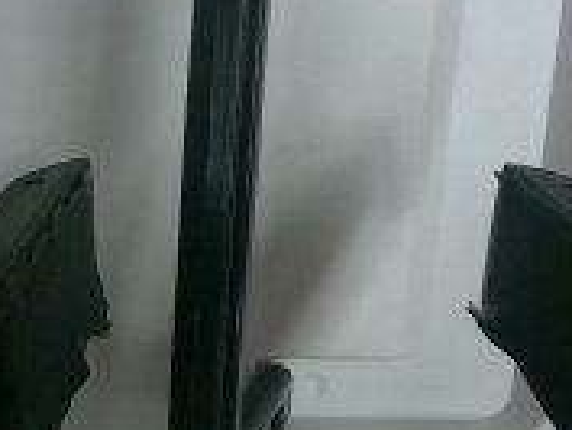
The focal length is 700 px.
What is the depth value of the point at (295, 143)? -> roughly 13.6 centimeters
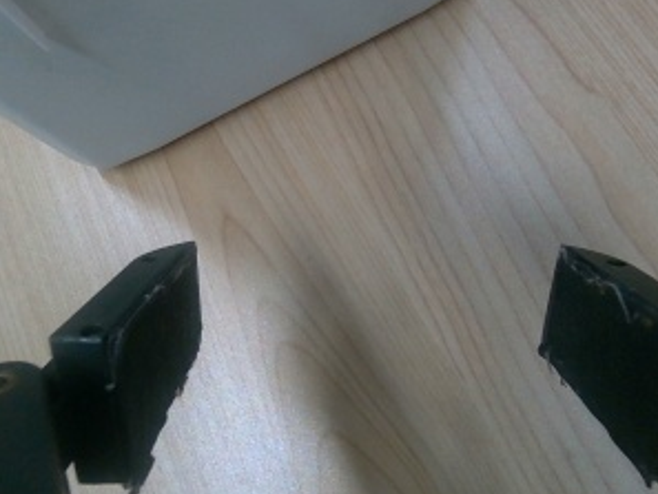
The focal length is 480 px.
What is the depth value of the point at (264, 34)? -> roughly 13.8 centimeters
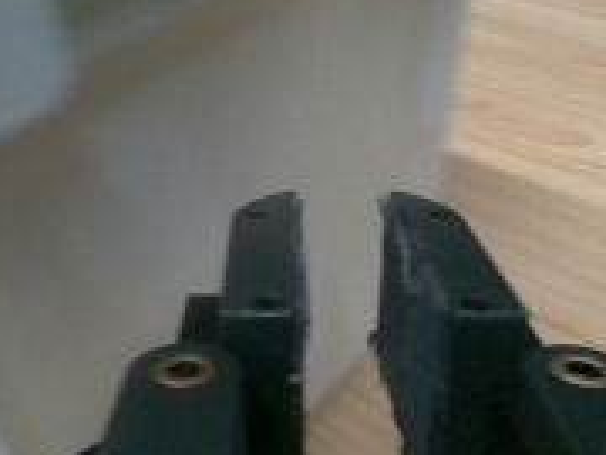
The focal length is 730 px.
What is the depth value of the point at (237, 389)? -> roughly 6.7 centimeters
